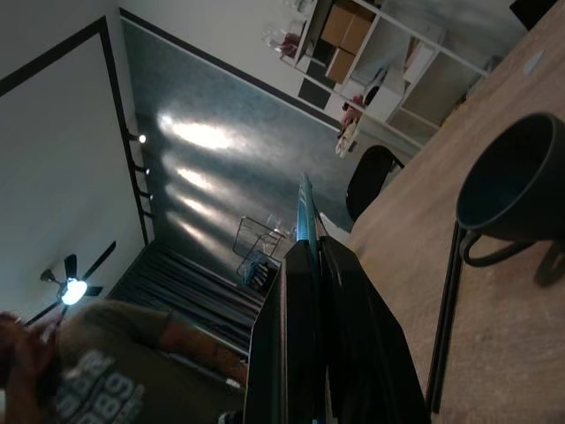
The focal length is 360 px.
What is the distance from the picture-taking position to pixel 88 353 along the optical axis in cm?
82.0

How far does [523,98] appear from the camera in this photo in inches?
16.58

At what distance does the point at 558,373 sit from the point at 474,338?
0.08 metres

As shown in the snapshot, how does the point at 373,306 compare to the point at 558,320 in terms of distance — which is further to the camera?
the point at 558,320

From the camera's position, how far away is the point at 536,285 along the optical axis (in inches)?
9.41

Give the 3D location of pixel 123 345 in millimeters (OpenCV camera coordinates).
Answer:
(-389, 343, 857)

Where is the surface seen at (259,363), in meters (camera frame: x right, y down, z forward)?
(-0.005, 0.030, 0.067)

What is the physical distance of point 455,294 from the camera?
1.106ft

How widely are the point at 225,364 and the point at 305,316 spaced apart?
3.099 feet

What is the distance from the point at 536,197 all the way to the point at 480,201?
62mm

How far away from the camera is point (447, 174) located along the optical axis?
0.54m

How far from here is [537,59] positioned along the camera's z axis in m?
0.44

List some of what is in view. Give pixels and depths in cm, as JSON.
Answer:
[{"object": "grey shirt", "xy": [105, 354], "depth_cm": 82.6}]

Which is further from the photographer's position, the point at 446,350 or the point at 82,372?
the point at 82,372

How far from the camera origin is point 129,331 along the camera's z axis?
34.89 inches

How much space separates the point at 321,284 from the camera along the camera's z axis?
89 mm

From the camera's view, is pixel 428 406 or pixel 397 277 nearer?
pixel 428 406

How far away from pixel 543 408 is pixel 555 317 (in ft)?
0.17
